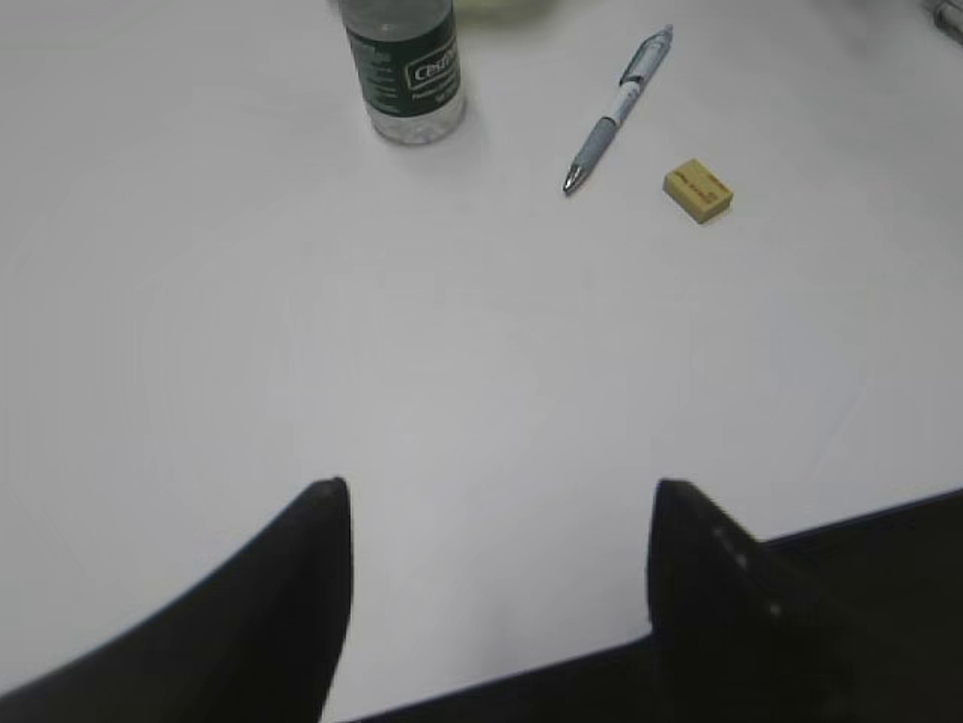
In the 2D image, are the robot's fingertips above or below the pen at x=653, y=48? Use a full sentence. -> The robot's fingertips appear below the pen at x=653, y=48 in the 2D image.
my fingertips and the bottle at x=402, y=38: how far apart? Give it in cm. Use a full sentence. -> From the fingertips, the distance to the bottle at x=402, y=38 comes to 31.3 cm.
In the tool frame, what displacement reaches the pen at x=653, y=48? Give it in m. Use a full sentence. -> Move the gripper 0.100 m to the right, 0.075 m up and 0.389 m forward.
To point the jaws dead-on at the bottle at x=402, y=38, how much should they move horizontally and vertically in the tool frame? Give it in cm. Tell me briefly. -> You'd move 4.4 cm to the left and 8.0 cm up.
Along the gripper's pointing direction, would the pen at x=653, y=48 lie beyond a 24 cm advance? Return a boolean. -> True
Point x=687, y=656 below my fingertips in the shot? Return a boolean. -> True.
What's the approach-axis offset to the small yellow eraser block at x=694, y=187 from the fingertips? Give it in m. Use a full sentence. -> The along-axis distance from the fingertips to the small yellow eraser block at x=694, y=187 works out to 0.304 m.
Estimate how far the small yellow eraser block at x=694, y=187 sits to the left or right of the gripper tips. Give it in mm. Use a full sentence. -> To be in line with the small yellow eraser block at x=694, y=187, the fingertips should slide 110 mm to the right.
